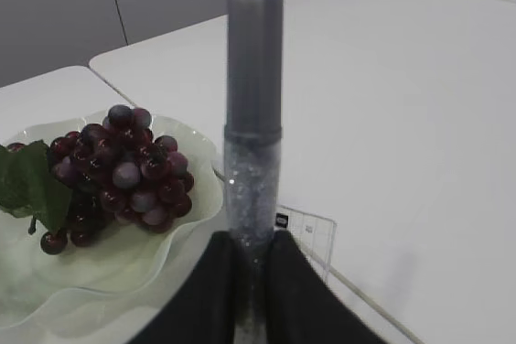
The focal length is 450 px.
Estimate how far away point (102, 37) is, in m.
1.01
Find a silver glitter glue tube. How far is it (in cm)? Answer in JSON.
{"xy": [254, 27], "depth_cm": 8.9}
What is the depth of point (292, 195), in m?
0.39
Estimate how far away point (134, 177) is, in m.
0.30
